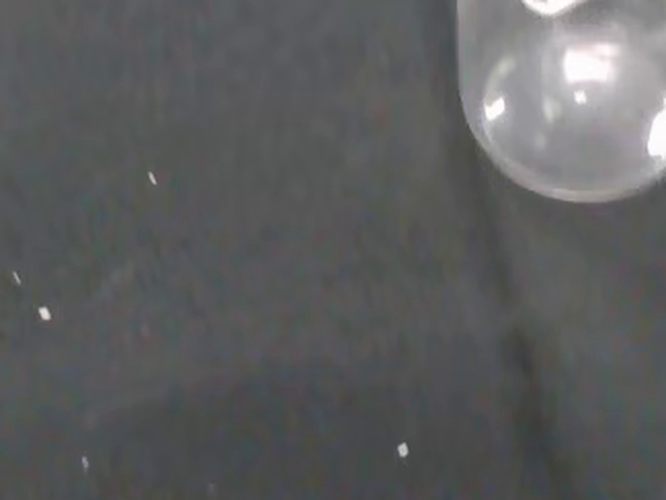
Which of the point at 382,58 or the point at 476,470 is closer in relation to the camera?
the point at 476,470

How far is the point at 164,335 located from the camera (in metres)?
0.234

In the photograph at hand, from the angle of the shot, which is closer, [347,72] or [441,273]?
[441,273]

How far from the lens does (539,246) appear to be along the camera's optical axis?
237mm

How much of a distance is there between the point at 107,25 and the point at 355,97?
58 mm

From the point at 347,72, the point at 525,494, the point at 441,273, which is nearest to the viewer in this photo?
the point at 525,494

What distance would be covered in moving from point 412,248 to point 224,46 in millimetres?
64

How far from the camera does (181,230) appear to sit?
0.245m

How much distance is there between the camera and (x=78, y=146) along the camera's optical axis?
256 mm

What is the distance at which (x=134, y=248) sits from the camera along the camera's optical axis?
0.799ft

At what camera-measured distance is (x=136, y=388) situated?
0.230 m

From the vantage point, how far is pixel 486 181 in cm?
24.5

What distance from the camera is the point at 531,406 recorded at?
0.727ft

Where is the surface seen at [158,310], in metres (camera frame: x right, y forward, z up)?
(-0.033, 0.237, -0.011)

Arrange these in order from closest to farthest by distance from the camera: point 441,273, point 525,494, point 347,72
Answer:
point 525,494 < point 441,273 < point 347,72

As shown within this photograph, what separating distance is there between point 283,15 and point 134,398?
0.091 metres

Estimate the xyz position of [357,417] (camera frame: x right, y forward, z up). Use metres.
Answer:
(0.004, 0.223, -0.030)

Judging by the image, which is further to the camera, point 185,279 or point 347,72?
point 347,72

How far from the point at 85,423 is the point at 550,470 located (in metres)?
0.082

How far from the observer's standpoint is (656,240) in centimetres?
23.5

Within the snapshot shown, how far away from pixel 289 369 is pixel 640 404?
0.062 m

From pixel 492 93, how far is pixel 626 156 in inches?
1.08

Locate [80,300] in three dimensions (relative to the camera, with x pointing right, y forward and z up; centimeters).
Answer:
(-4.8, 23.9, -0.9)
